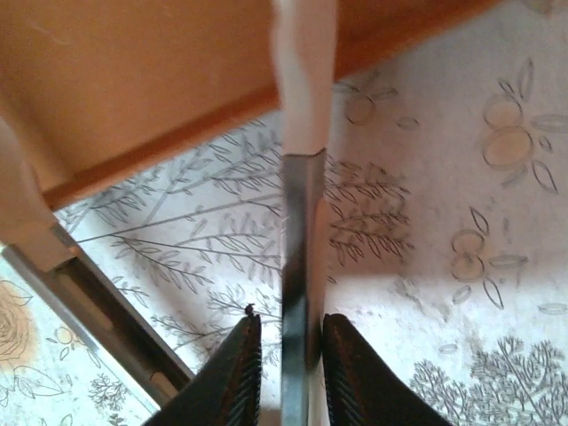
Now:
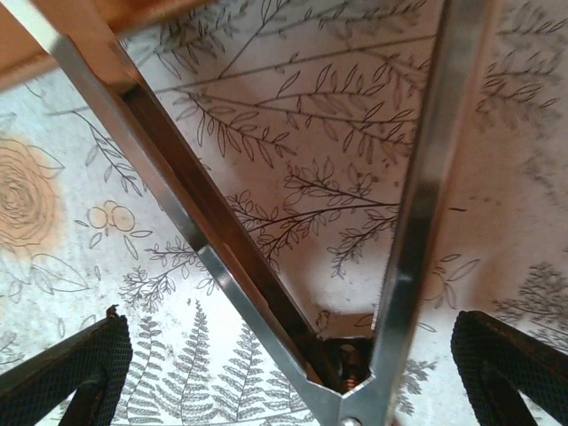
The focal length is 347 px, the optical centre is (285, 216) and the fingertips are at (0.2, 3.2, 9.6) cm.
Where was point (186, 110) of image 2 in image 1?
[122, 251]
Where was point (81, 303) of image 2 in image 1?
[58, 404]
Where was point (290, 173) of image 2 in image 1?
[211, 297]
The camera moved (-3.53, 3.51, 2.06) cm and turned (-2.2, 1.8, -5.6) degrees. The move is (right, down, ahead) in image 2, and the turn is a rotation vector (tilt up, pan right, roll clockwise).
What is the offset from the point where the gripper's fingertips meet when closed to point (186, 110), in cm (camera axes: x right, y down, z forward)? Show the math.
In image 1: (122, 251)
Lens distortion: small
Without the rotation = (122, 251) rotated by (2.2, -1.8, 5.6) degrees = (107, 221)
Shift in y = 221 - 110 = 111 px
Pixels from centre = 221 - 216 = 5 px
Depth = (focal length × move down - pixels from centre × move ahead) / shift = (347 × 3.51 - 5 × 2.06) / 111 = (1217.97 - 10.3) / 111 = 1207.67 / 111 = 10.9 cm
Right of the camera = (x - centre x) × depth / focal length = (186 - 285) × 10.9 / 347 = -3.1 cm
Down from the camera = (y - centre y) × depth / focal length = (110 - 216) × 10.9 / 347 = -3.3 cm
Offset = (right, down, depth) - fingertips = (-3.1, -3.3, 10.9) - (0.2, 3.2, 9.6) = (-3.3, -6.5, 1.3) cm
Between the fingers? no
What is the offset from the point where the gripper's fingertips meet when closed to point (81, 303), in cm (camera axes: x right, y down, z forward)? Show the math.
In image 1: (58, 404)
Lens distortion: small
Without the rotation = (58, 404) rotated by (2.2, -1.8, 5.6) degrees = (30, 368)
Shift in y = 368 - 303 = 65 px
Pixels from centre = 368 - 216 = 152 px
Depth = (focal length × move down - pixels from centre × move ahead) / shift = (347 × 3.51 - 152 × 2.06) / 65 = (1217.97 - 313.12) / 65 = 904.85 / 65 = 13.9 cm
Right of the camera = (x - centre x) × depth / focal length = (81 - 285) × 13.9 / 347 = -8.2 cm
Down from the camera = (y - centre y) × depth / focal length = (303 - 216) × 13.9 / 347 = 3.5 cm
Offset = (right, down, depth) - fingertips = (-8.2, 3.5, 13.9) - (0.2, 3.2, 9.6) = (-8.4, 0.3, 4.3) cm
Between the fingers? no
